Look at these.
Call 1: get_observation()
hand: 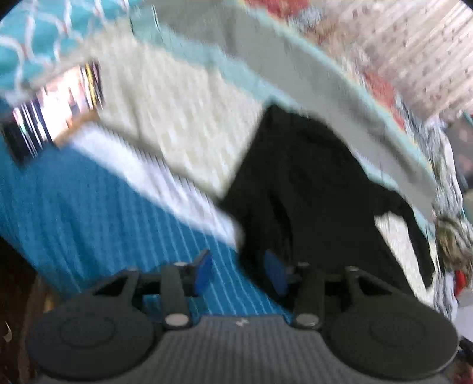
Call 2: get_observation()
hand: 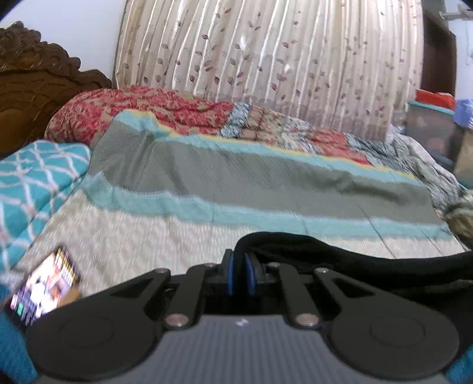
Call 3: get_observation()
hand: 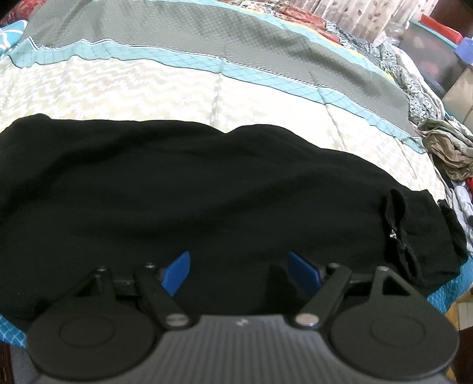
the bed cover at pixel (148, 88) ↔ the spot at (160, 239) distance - 0.238 m
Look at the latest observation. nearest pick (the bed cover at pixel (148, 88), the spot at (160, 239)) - the spot at (160, 239)
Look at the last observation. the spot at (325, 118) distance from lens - 0.370 m
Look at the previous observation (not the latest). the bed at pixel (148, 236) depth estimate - 0.415 m
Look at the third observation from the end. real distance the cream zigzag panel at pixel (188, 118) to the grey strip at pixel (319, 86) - 0.465 m
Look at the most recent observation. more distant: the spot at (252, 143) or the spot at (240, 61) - the spot at (240, 61)
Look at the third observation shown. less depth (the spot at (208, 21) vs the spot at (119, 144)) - the spot at (119, 144)
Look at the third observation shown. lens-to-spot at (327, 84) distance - 0.476 m
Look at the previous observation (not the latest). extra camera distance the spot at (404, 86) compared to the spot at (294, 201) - 0.506 m
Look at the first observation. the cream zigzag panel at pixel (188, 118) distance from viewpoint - 0.317 m
